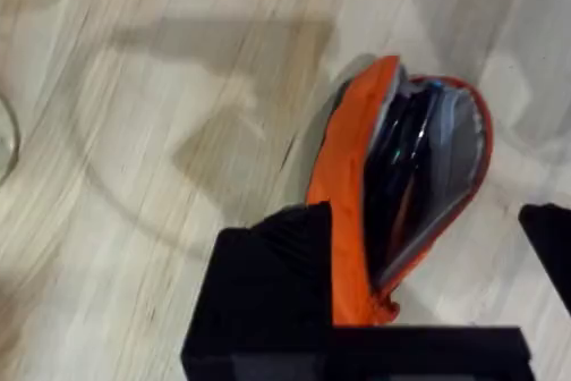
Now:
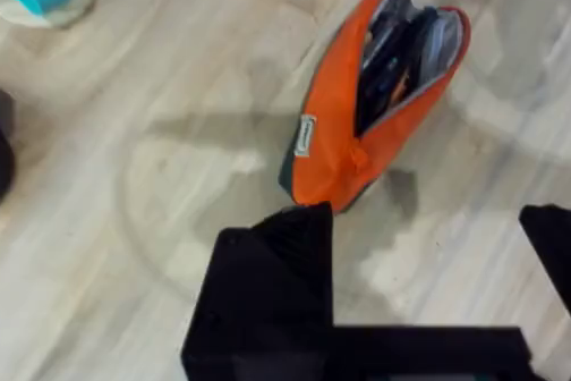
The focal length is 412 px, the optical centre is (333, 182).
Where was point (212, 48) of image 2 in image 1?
[177, 172]
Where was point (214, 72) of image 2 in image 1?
[186, 199]
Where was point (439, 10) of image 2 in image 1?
[445, 85]
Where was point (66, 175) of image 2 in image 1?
[47, 355]
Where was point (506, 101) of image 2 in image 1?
[533, 148]
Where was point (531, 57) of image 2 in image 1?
[558, 89]
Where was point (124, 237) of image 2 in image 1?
out of view
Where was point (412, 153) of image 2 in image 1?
hidden
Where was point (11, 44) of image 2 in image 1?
out of view
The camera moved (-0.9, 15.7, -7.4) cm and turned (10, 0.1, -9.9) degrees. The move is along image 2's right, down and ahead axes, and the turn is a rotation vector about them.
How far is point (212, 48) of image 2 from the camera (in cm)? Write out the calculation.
Same point in image 1: (177, 172)
Lens distortion: small
With the camera's turn undone = (177, 172) rotated by (-10, -0.1, 9.9) degrees = (173, 217)
Shift in y = 217 - 48 = 169 px
Pixels from centre = 217 - 182 = 35 px
Depth = (focal length * move down - pixels from centre * move ahead) / shift = (412 * 15.7 - 35 * (-7.4)) / 169 = (6468.4 - (-259)) / 169 = 6727.4 / 169 = 39.8 cm
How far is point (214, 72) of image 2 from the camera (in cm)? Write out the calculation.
Same point in image 1: (186, 199)
Lens distortion: small
With the camera's turn undone = (186, 199) rotated by (-10, -0.1, 9.9) degrees = (176, 246)
Shift in y = 246 - 72 = 174 px
Pixels from centre = 246 - 182 = 64 px
Depth = (focal length * move down - pixels from centre * move ahead) / shift = (412 * 15.7 - 64 * (-7.4)) / 174 = (6468.4 - (-473.6)) / 174 = 6942 / 174 = 39.9 cm
